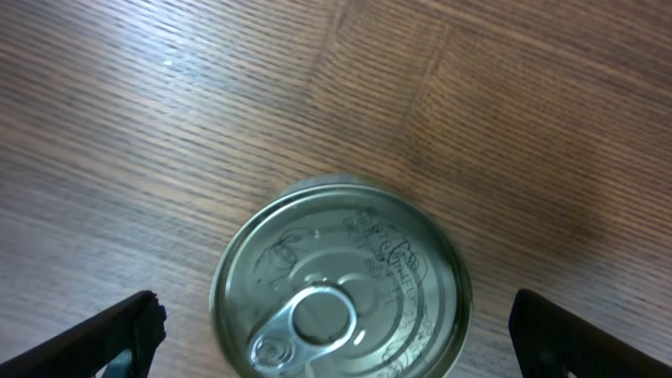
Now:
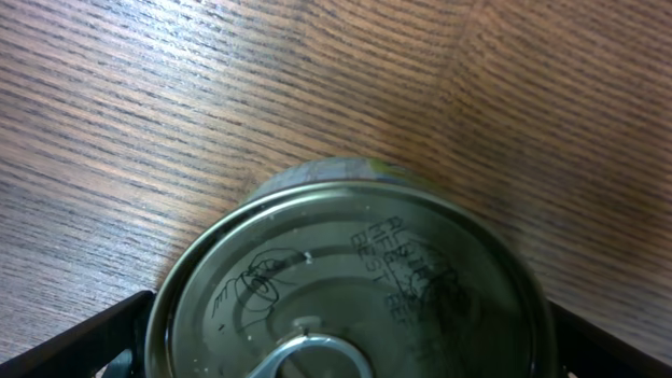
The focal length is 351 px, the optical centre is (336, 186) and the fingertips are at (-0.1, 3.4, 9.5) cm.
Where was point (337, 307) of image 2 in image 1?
[334, 266]
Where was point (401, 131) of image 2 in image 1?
[377, 156]
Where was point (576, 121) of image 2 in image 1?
[495, 150]
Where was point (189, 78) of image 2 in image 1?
[232, 118]
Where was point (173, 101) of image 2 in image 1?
[221, 133]
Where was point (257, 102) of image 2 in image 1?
[279, 135]
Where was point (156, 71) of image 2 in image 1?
[210, 113]
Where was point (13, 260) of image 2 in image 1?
[92, 247]
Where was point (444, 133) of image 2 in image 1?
[406, 157]
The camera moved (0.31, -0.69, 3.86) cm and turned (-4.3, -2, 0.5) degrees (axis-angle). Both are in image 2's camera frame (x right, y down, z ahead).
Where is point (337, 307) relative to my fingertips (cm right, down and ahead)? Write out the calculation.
Same point in image 1: (334, 266)
Lens distortion: small
Without the rotation = (334, 266) rotated by (4.3, 2, -0.5) degrees = (347, 239)
Parallax in y = 239 - 307 = -68 px
Pixels from centre = 239 - 186 = 53 px
Depth = (focal length * move down - pixels from centre * move ahead) / parallax = (351 * (-0.69) - 53 * 3.86) / (-68) = (-242.19 - 204.58) / (-68) = -446.77 / (-68) = 6.6 cm
Right of the camera = (x - centre x) * depth / focal length = (337 - 336) * 6.6 / 351 = 0.0 cm
Down from the camera = (y - centre y) * depth / focal length = (307 - 186) * 6.6 / 351 = 2.3 cm
From the fingertips = (right, down, depth) - fingertips = (0.0, 2.3, 6.6) - (-0.1, 3.4, 9.5) = (0.1, -1.1, -2.9) cm
Is that point where the fingertips would close? no
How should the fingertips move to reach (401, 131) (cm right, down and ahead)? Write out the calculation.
Same point in image 1: (377, 156)
Lens distortion: small
Without the rotation = (377, 156) rotated by (4.3, 2, -0.5) degrees = (390, 129)
Parallax in x = 390 - 401 = -11 px
Pixels from centre = 390 - 336 = 54 px
Depth = (focal length * move right - pixels from centre * move ahead) / parallax = (351 * 0.31 - 54 * 3.86) / (-11) = (108.81 - 208.44) / (-11) = -99.63 / (-11) = 9.1 cm
Right of the camera = (x - centre x) * depth / focal length = (401 - 336) * 9.1 / 351 = 1.7 cm
Down from the camera = (y - centre y) * depth / focal length = (131 - 186) * 9.1 / 351 = -1.4 cm
From the fingertips = (right, down, depth) - fingertips = (1.7, -1.4, 9.1) - (-0.1, 3.4, 9.5) = (1.8, -4.8, -0.4) cm
Is that point where the fingertips would close? no
